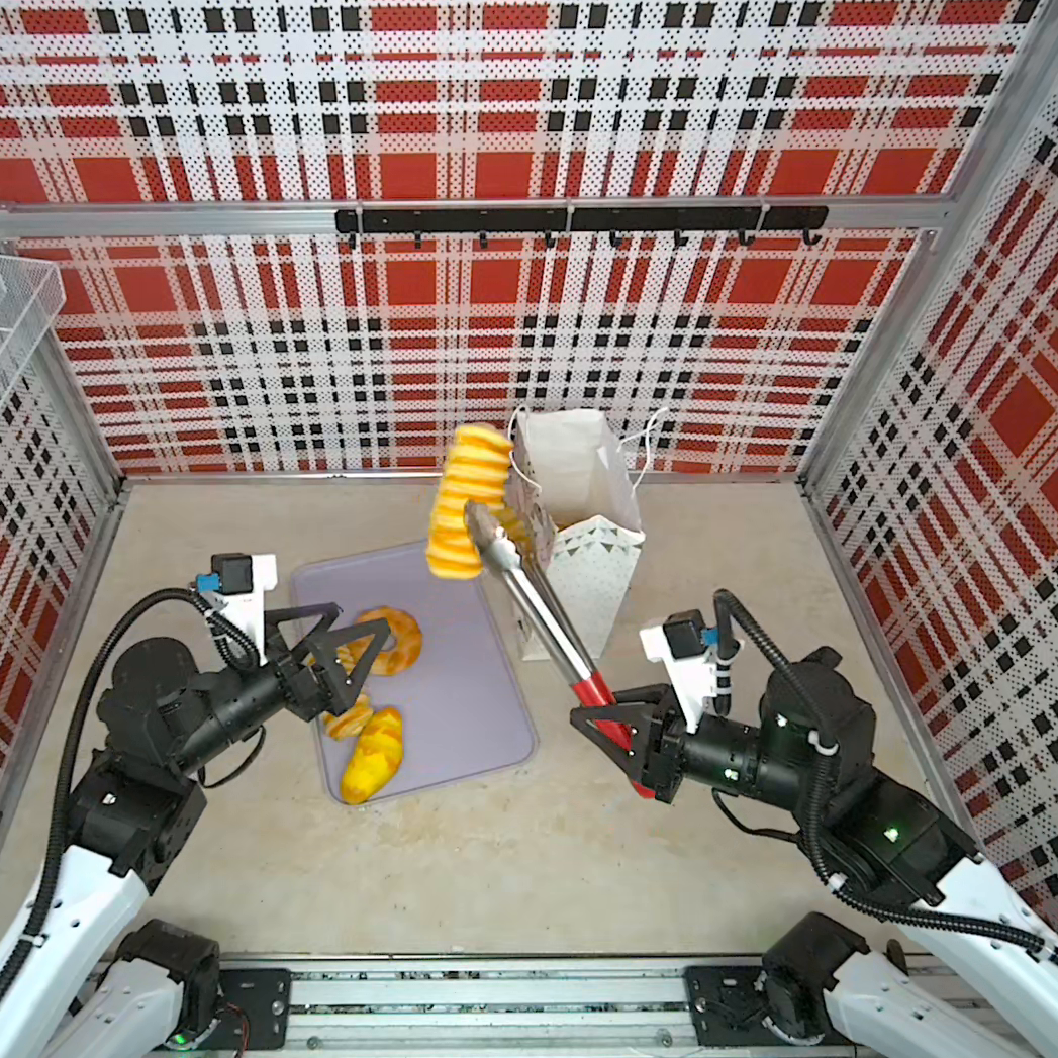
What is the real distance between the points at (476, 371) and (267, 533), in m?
0.412
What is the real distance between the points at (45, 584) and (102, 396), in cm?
29.9
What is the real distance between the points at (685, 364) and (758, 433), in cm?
19.3
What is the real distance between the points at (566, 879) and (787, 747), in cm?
39.1
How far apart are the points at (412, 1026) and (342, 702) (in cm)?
38.7
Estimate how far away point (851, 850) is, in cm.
51.5
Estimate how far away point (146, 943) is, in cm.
66.3
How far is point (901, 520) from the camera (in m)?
1.052
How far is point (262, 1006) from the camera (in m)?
0.746
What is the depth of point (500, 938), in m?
0.789
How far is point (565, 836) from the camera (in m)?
0.862
